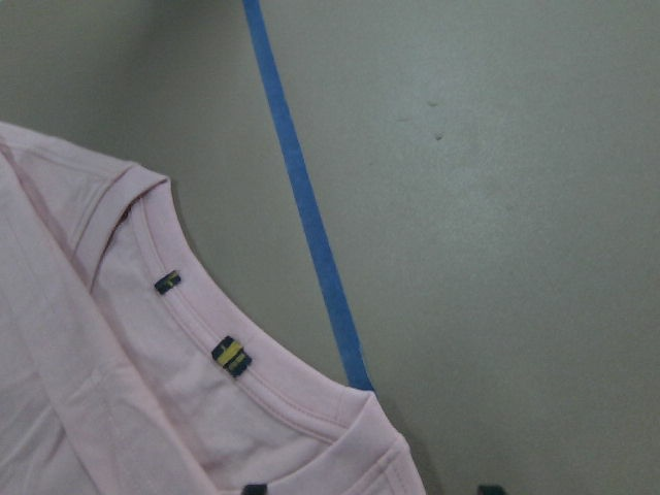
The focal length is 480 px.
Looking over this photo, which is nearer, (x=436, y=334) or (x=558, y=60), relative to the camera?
(x=436, y=334)

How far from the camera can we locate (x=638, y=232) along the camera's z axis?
21.3cm

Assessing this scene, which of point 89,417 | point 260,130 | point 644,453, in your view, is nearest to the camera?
point 644,453

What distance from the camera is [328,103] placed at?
0.865 ft

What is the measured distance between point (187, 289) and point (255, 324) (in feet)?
0.130

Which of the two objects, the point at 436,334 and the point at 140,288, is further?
the point at 140,288

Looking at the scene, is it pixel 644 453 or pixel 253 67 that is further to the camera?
pixel 253 67

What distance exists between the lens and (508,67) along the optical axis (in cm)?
25.6

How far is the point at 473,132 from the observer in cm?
24.4

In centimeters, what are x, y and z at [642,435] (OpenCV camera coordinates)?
(11.9, 7.3, 18.2)

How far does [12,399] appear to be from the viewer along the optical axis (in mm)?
223

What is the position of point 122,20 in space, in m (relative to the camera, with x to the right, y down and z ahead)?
(-0.137, -0.148, 0.313)

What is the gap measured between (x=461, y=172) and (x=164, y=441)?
18.5cm

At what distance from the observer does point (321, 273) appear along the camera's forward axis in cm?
22.6

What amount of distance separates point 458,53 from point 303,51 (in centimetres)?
8.8

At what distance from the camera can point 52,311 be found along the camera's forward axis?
238 millimetres

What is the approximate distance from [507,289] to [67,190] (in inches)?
9.33

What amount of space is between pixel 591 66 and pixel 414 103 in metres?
0.094

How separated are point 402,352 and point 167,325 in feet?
0.364

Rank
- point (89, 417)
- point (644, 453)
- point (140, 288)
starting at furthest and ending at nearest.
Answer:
point (140, 288) > point (89, 417) > point (644, 453)

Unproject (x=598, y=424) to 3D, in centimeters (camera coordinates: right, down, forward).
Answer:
(10.4, 7.0, 18.5)

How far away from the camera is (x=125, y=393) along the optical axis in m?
0.217

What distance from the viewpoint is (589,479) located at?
17.9 centimetres
